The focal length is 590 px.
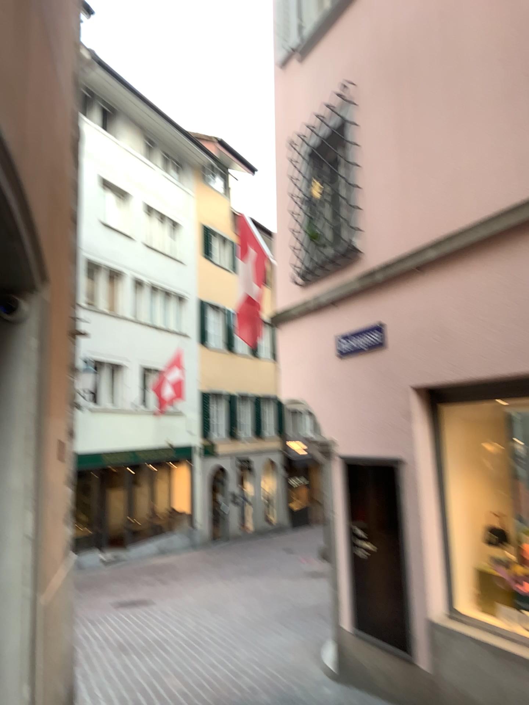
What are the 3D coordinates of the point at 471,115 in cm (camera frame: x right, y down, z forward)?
(146, -166, 417)

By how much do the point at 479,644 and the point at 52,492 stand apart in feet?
10.0

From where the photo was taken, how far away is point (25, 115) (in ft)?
8.52

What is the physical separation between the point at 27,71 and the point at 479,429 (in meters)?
4.03

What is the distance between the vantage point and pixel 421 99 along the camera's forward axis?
4.70 metres

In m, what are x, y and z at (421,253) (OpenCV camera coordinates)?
(1.21, -0.75, 4.56)

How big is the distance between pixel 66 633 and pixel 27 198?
2879mm

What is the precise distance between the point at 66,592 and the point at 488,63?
15.2 feet

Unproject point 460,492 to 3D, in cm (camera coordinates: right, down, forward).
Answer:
(158, 116, 478)

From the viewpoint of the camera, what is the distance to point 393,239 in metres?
4.94

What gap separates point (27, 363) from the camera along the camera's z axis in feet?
10.2

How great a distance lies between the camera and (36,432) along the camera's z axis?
3111 millimetres

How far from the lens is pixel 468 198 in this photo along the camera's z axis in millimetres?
4168

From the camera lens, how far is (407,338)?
4.77 m

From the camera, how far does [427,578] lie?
4504 millimetres

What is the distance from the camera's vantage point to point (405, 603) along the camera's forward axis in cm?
478

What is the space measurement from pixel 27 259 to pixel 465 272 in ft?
9.56

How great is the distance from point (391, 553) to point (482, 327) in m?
2.15
